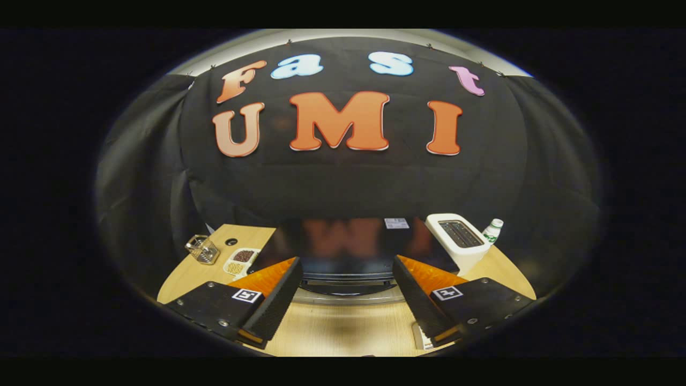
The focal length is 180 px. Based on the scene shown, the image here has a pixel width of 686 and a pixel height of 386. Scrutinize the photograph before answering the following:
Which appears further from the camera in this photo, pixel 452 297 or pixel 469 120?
pixel 469 120

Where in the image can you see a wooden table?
[343,333]

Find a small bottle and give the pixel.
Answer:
(492, 231)

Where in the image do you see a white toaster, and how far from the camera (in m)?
(460,238), 0.384 m

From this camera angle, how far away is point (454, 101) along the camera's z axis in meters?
0.487

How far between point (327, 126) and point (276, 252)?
48.8cm

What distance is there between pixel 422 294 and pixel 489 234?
491mm

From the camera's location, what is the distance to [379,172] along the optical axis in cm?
62.7

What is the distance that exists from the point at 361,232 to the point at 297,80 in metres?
0.635

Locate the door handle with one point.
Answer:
(349,290)

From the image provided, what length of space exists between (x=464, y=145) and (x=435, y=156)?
15.7cm

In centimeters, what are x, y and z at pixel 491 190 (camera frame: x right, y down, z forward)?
(67.6, -5.4, 62.0)

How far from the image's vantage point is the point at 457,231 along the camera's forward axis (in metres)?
0.417

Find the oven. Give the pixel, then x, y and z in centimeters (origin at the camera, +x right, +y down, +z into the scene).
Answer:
(345, 249), at (-0.5, 10.5, 31.5)

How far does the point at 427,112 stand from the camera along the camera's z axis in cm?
51.6

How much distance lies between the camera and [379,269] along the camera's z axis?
0.262 metres

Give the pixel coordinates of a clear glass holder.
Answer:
[202,249]

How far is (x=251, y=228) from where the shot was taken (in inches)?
27.98

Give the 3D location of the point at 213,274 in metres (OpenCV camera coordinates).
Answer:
(-0.464, 0.292, 0.412)

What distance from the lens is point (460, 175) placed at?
60.4cm

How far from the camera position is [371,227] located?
0.385 metres

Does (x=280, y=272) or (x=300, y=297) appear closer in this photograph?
(x=280, y=272)

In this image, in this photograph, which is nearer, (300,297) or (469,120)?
(300,297)
